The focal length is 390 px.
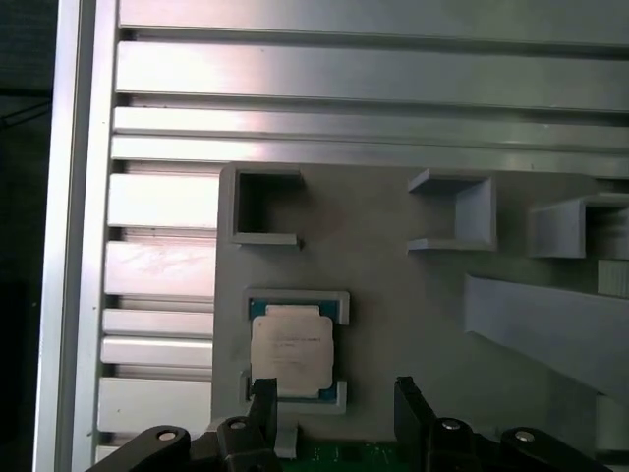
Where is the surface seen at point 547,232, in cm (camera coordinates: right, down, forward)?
(12.4, -0.4, 20.4)

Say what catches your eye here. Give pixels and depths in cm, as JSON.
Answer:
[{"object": "cpu", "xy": [290, 351], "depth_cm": 20.4}]

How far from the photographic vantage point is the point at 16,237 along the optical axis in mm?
1087

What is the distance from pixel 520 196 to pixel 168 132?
0.208 meters

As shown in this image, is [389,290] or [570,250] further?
[389,290]

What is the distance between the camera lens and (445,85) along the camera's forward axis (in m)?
0.230

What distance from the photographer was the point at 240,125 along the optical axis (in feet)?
0.755

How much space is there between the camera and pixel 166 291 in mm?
227

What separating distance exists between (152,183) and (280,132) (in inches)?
3.18

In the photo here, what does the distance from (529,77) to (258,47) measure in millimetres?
162

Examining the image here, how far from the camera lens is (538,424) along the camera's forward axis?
0.218 metres

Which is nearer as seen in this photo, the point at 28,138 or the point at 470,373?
the point at 470,373

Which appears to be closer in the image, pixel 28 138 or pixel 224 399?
pixel 224 399

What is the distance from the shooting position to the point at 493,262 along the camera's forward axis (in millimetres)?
220

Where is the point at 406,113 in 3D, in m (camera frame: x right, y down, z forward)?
(0.056, -0.075, 0.230)

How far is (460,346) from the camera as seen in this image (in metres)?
0.218

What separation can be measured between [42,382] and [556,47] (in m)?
0.362

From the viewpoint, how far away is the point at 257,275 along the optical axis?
0.219 m
